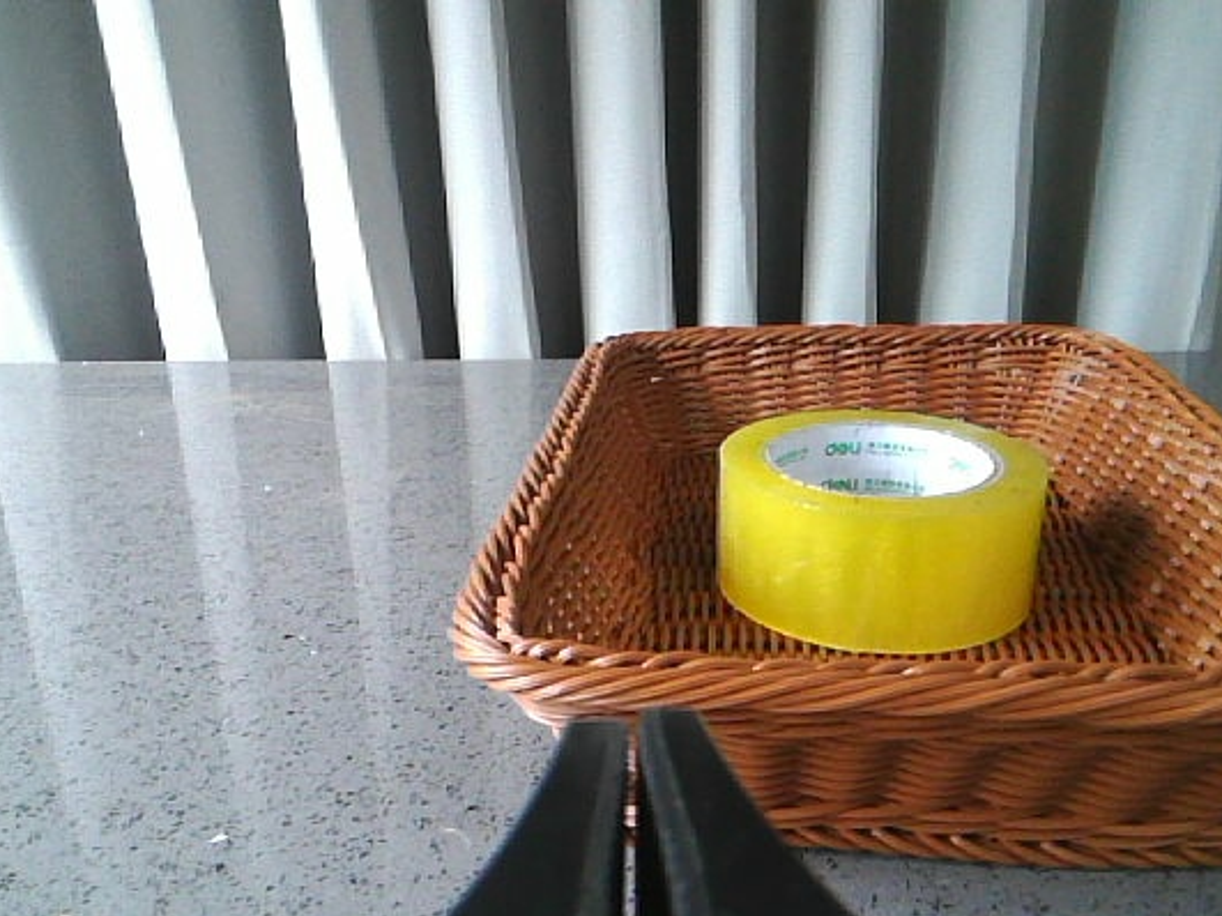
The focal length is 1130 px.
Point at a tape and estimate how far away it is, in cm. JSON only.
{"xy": [880, 530], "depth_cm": 34.6}
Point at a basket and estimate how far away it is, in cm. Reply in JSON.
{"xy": [1193, 680], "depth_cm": 23.7}
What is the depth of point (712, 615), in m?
0.40
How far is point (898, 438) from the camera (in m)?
0.42
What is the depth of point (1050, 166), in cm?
74.7
